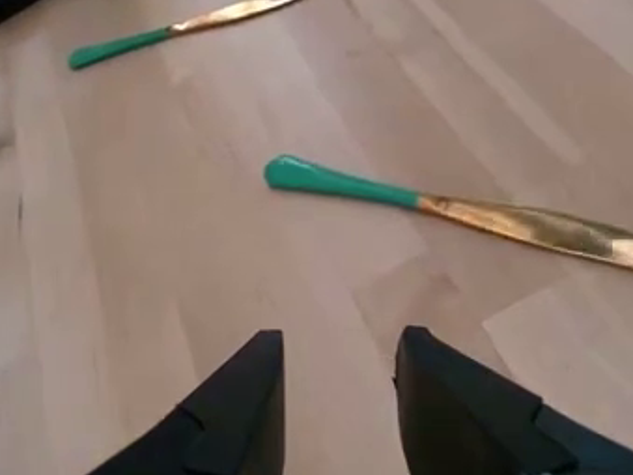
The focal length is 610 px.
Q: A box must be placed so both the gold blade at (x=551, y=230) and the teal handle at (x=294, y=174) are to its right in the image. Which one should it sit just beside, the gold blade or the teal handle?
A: the teal handle
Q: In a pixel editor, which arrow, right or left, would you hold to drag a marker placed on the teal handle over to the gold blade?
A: right
